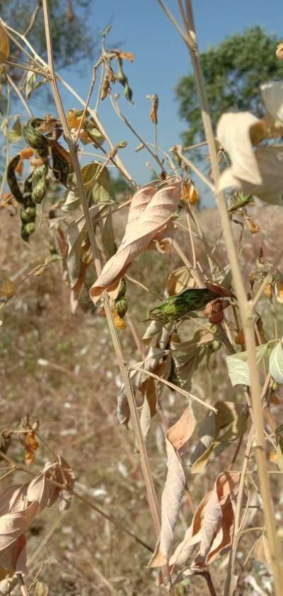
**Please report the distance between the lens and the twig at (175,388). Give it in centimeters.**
approx. 51.8 centimeters

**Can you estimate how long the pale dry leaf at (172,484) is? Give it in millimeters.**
approx. 98 millimeters

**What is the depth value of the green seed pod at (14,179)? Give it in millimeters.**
approx. 596 millimeters

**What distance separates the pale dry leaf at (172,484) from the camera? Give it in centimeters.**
approx. 51.9 centimeters

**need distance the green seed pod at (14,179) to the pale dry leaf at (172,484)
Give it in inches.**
approx. 9.2 inches

